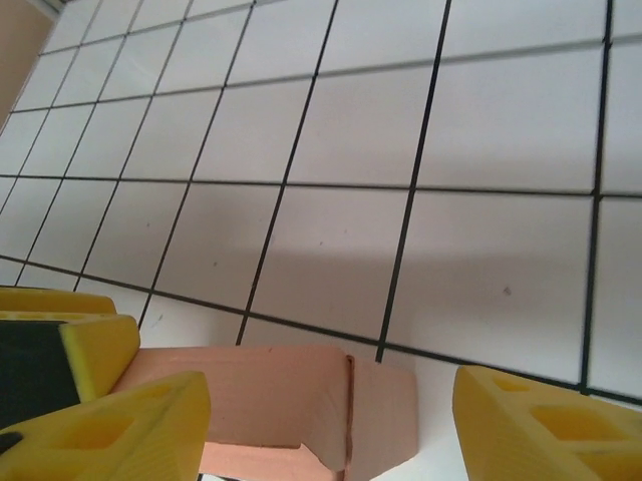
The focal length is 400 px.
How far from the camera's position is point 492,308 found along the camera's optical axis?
0.212m

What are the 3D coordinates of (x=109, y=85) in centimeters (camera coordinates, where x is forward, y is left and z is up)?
(46.8, 25.1, 19.0)

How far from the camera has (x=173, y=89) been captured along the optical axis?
0.409m

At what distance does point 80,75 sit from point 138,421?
58.0 centimetres

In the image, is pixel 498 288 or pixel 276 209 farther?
pixel 276 209

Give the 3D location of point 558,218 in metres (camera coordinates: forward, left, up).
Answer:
(0.213, -0.129, 0.014)

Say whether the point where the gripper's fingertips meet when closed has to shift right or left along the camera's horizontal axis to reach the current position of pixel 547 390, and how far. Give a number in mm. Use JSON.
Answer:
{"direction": "right", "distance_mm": 41}

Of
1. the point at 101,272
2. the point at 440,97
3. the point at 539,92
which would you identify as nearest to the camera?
the point at 539,92

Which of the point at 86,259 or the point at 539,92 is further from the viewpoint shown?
the point at 86,259

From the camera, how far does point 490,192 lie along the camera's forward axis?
0.765 ft

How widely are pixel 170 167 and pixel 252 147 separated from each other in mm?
92

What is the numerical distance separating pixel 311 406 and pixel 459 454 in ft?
0.406

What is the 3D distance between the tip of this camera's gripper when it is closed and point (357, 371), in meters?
0.049

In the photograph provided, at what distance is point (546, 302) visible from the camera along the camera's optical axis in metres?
0.202

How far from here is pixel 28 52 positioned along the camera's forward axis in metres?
0.626

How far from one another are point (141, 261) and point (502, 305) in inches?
11.19

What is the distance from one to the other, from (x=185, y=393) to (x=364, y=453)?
8.4 centimetres

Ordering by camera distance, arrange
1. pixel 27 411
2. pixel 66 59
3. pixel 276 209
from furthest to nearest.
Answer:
pixel 66 59 → pixel 276 209 → pixel 27 411

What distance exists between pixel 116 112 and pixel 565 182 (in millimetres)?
442

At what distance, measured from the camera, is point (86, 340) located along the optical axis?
141 mm

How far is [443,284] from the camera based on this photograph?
227 mm

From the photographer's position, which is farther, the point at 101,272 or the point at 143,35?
the point at 143,35

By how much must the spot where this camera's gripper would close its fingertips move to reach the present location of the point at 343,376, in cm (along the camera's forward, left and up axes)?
(3.9, -0.6, -0.9)

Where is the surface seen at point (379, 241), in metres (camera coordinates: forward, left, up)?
(0.253, -0.038, 0.002)

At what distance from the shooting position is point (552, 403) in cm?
7.1

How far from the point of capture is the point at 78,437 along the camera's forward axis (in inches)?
2.75

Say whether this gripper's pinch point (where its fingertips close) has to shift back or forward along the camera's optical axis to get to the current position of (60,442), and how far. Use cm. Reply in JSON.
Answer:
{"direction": "back", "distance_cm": 2.8}
